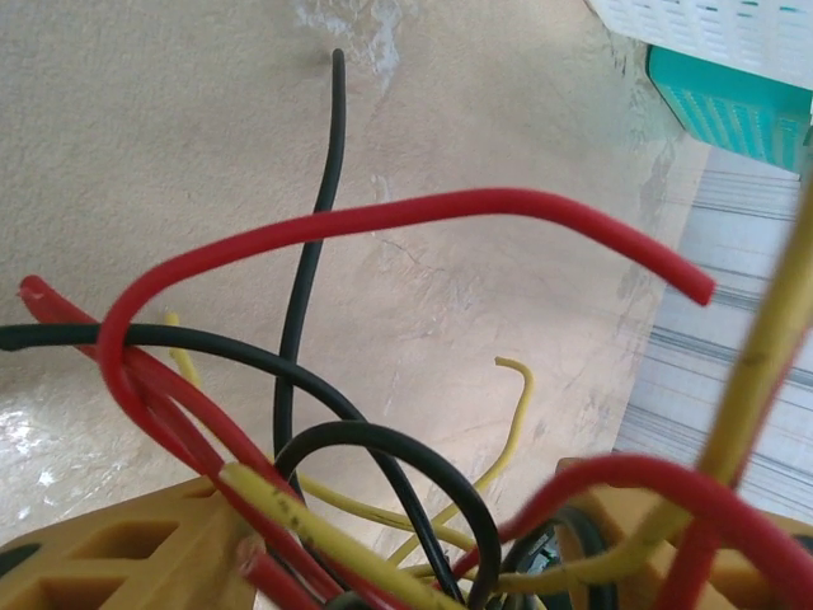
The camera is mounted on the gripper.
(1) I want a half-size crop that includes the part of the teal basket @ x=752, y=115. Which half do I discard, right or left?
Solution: left
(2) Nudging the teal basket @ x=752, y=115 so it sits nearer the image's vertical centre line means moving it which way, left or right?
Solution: left
